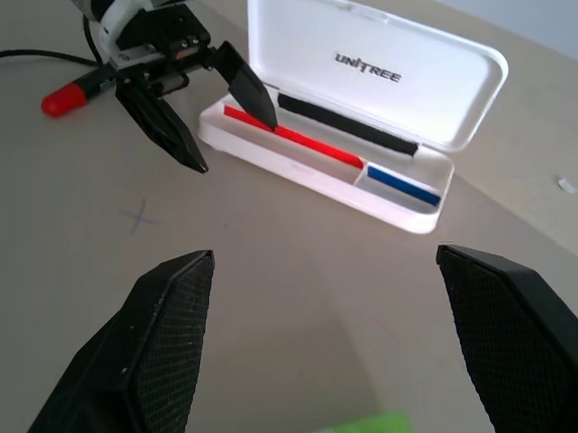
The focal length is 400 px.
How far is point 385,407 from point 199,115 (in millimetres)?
225

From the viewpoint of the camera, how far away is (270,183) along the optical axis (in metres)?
0.245

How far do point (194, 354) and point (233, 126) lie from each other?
21.8 cm

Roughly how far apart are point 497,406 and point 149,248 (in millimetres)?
172

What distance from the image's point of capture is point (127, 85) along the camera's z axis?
0.251 meters

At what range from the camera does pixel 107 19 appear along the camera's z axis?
0.834 feet

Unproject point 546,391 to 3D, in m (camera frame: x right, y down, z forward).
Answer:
(0.040, 0.027, 0.060)

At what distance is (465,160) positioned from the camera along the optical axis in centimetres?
29.0

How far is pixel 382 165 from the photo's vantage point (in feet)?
0.907

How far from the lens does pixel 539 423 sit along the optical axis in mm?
61

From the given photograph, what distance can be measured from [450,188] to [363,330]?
13.4cm

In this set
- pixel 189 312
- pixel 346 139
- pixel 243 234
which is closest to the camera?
pixel 189 312

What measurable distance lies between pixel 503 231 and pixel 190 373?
0.721 feet

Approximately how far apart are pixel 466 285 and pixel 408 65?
0.203 meters

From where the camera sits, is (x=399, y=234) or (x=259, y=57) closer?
(x=399, y=234)

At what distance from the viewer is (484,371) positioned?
77 millimetres

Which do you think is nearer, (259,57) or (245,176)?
(245,176)

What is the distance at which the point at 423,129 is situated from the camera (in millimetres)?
276

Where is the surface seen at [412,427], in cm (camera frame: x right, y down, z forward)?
(4.8, 8.1, 14.9)

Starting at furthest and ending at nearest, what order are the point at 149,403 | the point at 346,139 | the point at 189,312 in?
1. the point at 346,139
2. the point at 189,312
3. the point at 149,403

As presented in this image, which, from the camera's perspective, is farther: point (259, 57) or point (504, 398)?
point (259, 57)

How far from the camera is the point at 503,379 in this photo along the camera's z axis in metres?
0.070

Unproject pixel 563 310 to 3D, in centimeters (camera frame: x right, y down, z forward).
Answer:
(4.6, 1.6, 6.5)
